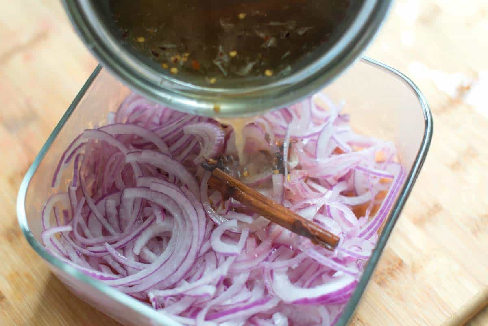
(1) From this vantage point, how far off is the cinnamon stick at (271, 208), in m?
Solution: I'd say 0.32 m.
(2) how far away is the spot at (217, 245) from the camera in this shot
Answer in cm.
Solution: Roughly 31 cm from the viewpoint.
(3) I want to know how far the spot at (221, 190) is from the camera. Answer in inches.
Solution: The spot at (221, 190) sits about 13 in away.
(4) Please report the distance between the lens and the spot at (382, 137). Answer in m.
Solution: That's 0.36 m.
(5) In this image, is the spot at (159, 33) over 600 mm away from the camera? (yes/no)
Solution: no
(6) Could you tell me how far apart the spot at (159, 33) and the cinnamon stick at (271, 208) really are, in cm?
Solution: They're about 10 cm apart.
